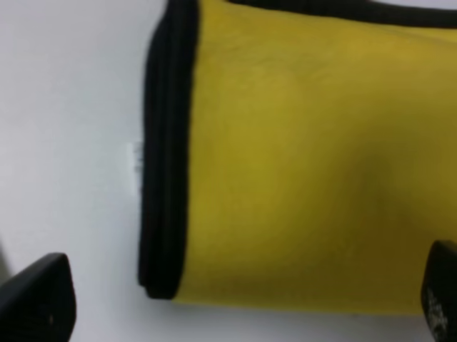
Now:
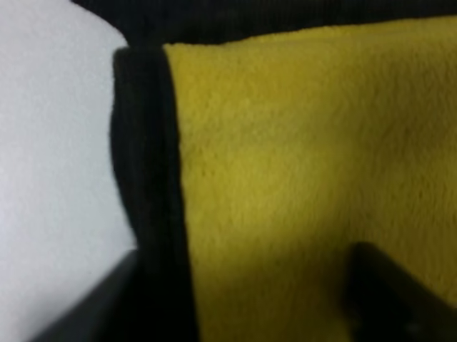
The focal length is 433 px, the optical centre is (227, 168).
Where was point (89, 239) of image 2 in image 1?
[126, 116]
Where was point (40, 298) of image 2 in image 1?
[87, 148]
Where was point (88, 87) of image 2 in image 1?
[145, 20]
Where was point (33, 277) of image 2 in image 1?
[85, 133]
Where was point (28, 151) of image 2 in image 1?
[99, 52]
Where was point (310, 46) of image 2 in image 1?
[284, 18]
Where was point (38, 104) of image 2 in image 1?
[111, 24]
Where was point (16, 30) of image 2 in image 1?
out of view
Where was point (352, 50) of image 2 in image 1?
[308, 24]
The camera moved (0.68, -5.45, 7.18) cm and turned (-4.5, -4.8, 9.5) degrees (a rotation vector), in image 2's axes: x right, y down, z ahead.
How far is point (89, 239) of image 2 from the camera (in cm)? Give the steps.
In image 1: (126, 116)
Lens distortion: small
Without the rotation = (126, 116) rotated by (4.5, 4.8, -9.5) degrees = (153, 97)
Parallax in y = 97 - 239 = -142 px
Pixels from centre = 97 - 168 = -71 px
Depth = (focal length · move down - pixels from centre · move ahead) / parallax = (433 · (-5.45) - (-71) · 7.18) / (-142) = (-2359.85 - (-509.78)) / (-142) = -1850.07 / (-142) = 13.0 cm
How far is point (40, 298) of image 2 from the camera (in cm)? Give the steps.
In image 1: (87, 148)
Lens distortion: small
Without the rotation = (87, 148) rotated by (4.5, 4.8, -9.5) degrees = (121, 135)
Parallax in y = 135 - 298 = -163 px
Pixels from centre = 135 - 168 = -33 px
Depth = (focal length · move down - pixels from centre · move ahead) / parallax = (433 · (-5.45) - (-33) · 7.18) / (-163) = (-2359.85 - (-236.94)) / (-163) = -2122.91 / (-163) = 13.0 cm
